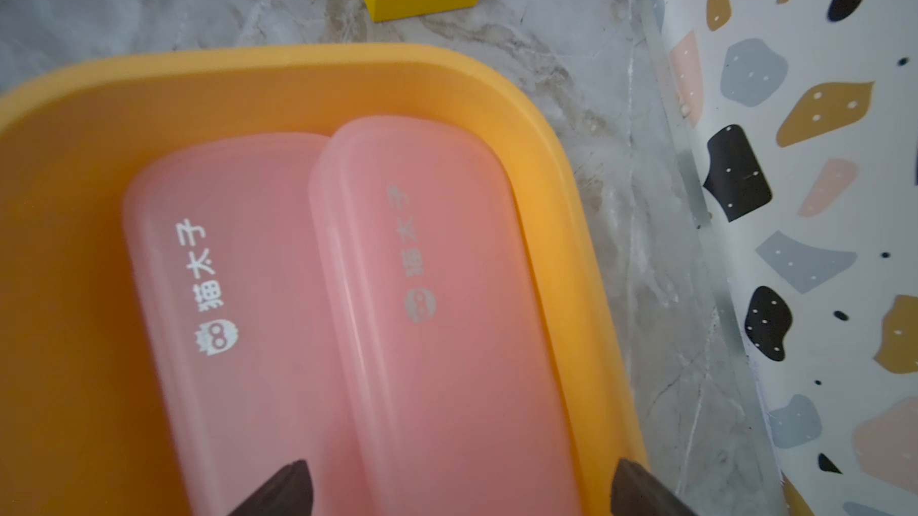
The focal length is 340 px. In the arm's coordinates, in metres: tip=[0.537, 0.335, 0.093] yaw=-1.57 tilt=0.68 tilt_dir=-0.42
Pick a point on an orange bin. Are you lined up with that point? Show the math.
Orange bin: at (309, 63)
Spot straight below the gripper: (461, 477)
Offset right in the picture ≈ -0.047 m
Offset up in the picture ≈ 0.106 m
Picture right, in the arm's axes = (cos(yaw), sin(yaw)) = (cos(-1.57), sin(-1.57)) = (0.001, -1.000)
Picture up, in the arm's axes = (-sin(yaw), cos(yaw)) = (1.000, 0.001)
Move = offset right · picture right + offset up · picture up = -0.047 · (0.001, -1.000) + 0.106 · (1.000, 0.001) = (0.106, 0.047) m
Goal = tip + move = (0.537, 0.335) + (0.106, 0.047) = (0.643, 0.382) m
Distance to move = √(0.106² + 0.047²) = 0.116 m
Lined up (within 0.02 m)? 0.116 ≥ 0.02, so no
